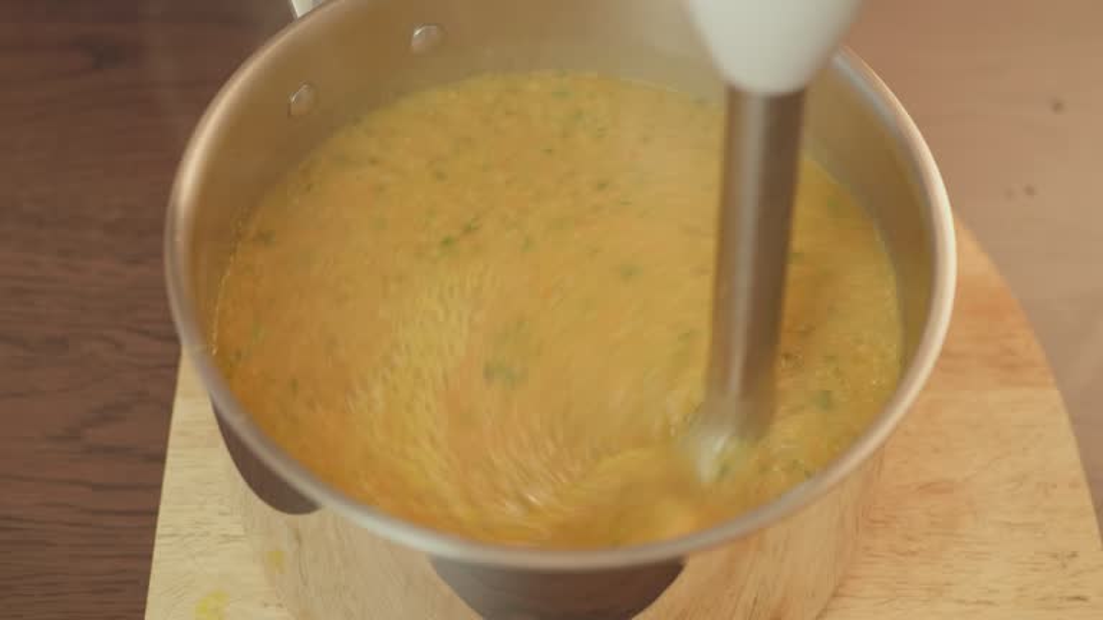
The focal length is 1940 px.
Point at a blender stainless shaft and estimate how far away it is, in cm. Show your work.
Pixel: (748, 266)
Edges: (708, 467), (769, 96)
Apparent size = √((769 - 708)² + (467 - 96)²) = 376 px
True size ≈ 11.5 cm
Distance = focal length · true size / apparent size = 1940 · 11.5 / 376 = 59.3 cm
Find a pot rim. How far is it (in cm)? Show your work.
Pixel: (572, 557)
Edges: (204, 385), (939, 345)
Apparent size = √((939 - 204)² + (385 - 345)²) = 736 px
True size ≈ 23.3 cm
Distance = focal length · true size / apparent size = 1940 · 23.3 / 736 = 61.4 cm
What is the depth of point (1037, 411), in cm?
77.4
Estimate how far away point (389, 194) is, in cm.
81.2
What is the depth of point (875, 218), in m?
0.786
